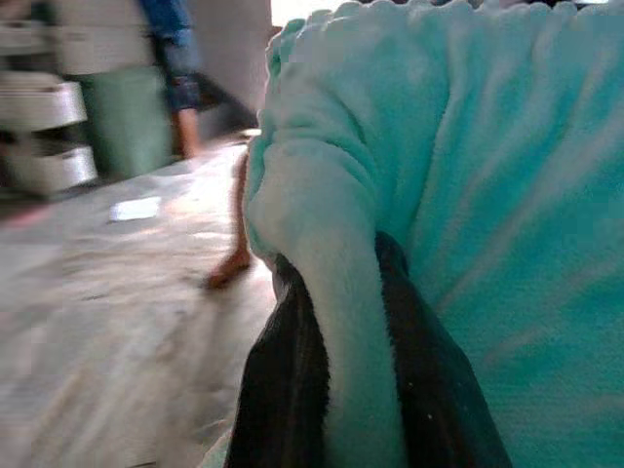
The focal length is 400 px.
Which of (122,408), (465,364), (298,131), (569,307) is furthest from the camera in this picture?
(122,408)

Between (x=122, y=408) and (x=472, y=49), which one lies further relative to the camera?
(x=122, y=408)

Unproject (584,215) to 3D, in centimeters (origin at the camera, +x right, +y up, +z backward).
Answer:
(6.3, 0.4, -9.2)

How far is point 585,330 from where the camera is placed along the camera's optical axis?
0.267 ft

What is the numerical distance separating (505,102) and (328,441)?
95mm

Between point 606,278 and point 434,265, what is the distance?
0.117 ft

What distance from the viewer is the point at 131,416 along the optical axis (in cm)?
85.5

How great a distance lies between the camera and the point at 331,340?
0.059 meters

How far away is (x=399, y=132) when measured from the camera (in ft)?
0.349

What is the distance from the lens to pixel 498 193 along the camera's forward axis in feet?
0.325

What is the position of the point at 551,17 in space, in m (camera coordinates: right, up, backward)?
(0.067, 0.062, -0.113)

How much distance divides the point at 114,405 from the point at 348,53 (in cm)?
99.1

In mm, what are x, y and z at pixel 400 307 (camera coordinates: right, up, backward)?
(13, -12, -62)

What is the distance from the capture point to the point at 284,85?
0.405 ft

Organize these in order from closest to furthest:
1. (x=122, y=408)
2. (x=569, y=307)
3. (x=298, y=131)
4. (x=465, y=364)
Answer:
(x=465, y=364) → (x=569, y=307) → (x=298, y=131) → (x=122, y=408)

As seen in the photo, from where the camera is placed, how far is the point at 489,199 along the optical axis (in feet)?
0.325

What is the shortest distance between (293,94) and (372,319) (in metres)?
0.080

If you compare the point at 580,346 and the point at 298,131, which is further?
the point at 298,131

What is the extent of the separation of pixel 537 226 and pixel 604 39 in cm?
5.8

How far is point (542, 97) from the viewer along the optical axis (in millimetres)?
105

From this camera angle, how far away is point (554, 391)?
0.253 ft

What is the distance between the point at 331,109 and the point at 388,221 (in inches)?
1.33
